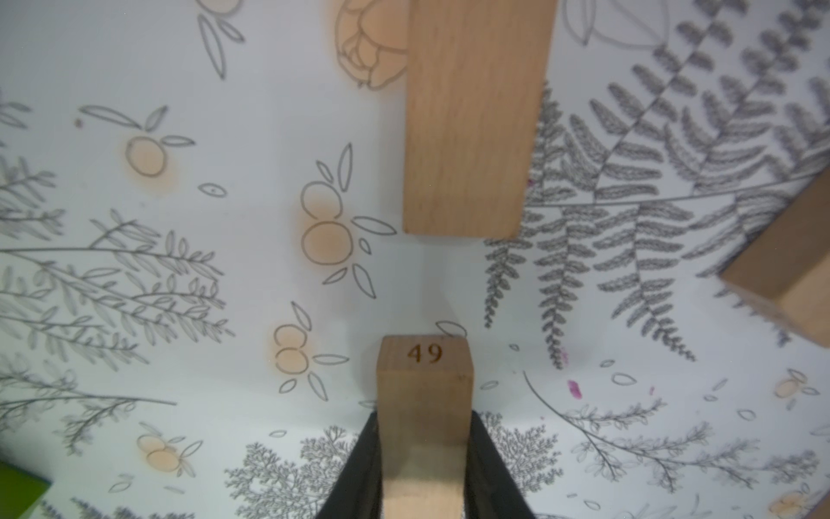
In this camera frame, the fingers aim at the plain tan rectangular wooden block at [425, 364] once they move up.
